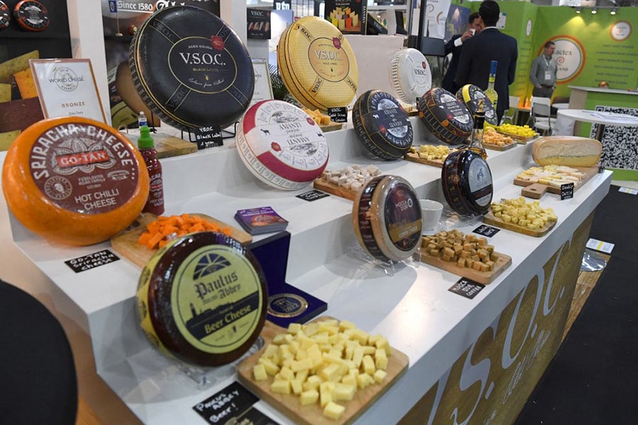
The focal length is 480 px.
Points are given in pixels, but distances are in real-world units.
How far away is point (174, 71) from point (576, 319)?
10.00ft

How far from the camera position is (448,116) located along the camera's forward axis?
2.76 m

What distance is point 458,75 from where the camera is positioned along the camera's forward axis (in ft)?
15.5

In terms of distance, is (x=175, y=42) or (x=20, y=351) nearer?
(x=20, y=351)

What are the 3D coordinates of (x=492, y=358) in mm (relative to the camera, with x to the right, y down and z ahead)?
(678, 573, 1896)

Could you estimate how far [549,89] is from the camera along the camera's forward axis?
9.68 meters

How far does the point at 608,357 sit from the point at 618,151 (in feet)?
16.5

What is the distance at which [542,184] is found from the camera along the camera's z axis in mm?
2615

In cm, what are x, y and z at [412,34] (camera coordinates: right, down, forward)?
(79, -151, 411)

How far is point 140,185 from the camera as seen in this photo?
1332 millimetres

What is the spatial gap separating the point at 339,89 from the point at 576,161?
5.43 ft

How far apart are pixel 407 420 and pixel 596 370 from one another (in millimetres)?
2045

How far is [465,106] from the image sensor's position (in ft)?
9.70

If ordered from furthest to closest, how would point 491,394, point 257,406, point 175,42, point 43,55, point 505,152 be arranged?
point 43,55, point 505,152, point 491,394, point 175,42, point 257,406

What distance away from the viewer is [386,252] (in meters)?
1.57

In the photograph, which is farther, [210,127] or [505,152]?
[505,152]

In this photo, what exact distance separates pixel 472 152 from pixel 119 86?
130 inches

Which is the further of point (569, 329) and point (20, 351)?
point (569, 329)

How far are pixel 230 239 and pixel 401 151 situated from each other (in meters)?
1.52

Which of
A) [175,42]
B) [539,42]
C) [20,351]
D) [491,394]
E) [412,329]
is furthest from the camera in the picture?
[539,42]

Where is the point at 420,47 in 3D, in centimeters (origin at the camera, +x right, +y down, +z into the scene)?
(86, -141, 413)

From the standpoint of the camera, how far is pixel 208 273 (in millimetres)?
982

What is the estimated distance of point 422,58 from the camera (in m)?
3.18
